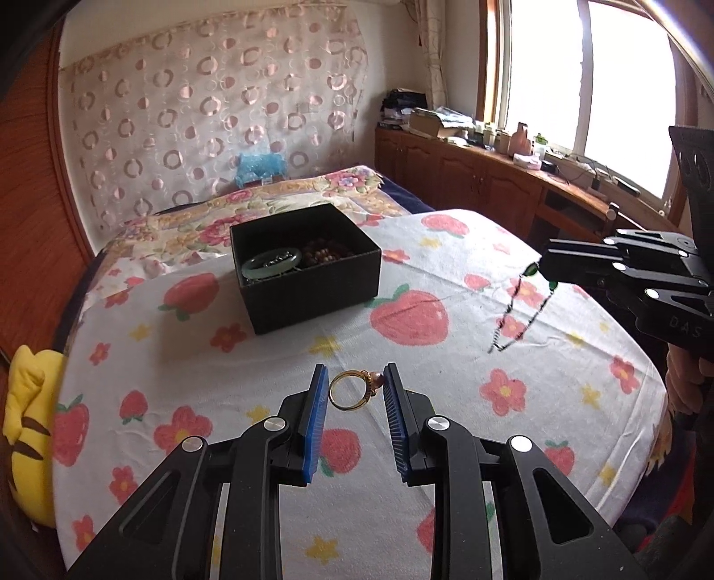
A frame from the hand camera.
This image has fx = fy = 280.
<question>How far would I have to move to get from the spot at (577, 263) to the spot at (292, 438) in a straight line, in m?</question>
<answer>0.15 meters or so.</answer>
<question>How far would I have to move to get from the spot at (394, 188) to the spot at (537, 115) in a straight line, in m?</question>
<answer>1.25 meters or so.</answer>
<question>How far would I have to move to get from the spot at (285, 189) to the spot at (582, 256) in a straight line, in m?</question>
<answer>1.35 meters or so.</answer>
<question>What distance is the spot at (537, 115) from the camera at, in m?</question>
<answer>I'd say 1.22 meters.</answer>
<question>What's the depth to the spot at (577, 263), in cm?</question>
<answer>I'd estimate 11 centimeters.</answer>
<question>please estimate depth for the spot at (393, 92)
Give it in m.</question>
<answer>The camera is 1.69 meters from the spot at (393, 92).</answer>
